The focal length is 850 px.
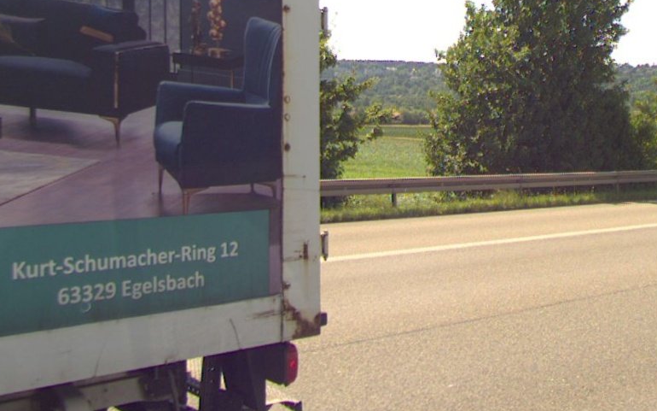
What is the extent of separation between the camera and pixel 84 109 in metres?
2.56

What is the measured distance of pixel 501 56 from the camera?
83.0 ft

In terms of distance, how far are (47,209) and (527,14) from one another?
78.3ft

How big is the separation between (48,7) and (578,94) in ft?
77.2

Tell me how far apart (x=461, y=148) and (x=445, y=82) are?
2134 millimetres

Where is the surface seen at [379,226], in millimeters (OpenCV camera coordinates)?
(921, 332, 15102)

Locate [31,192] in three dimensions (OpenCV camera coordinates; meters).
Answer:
(-0.84, -0.04, 2.48)

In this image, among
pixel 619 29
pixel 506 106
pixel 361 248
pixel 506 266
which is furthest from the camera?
pixel 619 29

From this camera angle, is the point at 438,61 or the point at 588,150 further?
the point at 438,61

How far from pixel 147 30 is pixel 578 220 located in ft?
46.6

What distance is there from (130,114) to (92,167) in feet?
0.68

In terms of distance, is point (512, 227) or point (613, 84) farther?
point (613, 84)

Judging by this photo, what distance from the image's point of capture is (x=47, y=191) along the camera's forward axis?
252 centimetres

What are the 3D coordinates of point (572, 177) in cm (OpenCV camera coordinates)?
(614, -68, 2087)

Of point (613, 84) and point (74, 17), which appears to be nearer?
point (74, 17)

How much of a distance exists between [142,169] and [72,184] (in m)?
0.22

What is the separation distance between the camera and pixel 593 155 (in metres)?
24.9

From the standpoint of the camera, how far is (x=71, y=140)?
2.56 metres

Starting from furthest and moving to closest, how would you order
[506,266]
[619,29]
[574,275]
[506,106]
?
[619,29] > [506,106] > [506,266] > [574,275]

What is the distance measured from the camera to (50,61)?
2.50 m

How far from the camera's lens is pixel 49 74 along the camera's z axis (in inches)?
98.8

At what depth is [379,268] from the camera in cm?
1014

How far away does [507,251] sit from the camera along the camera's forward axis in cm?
1148
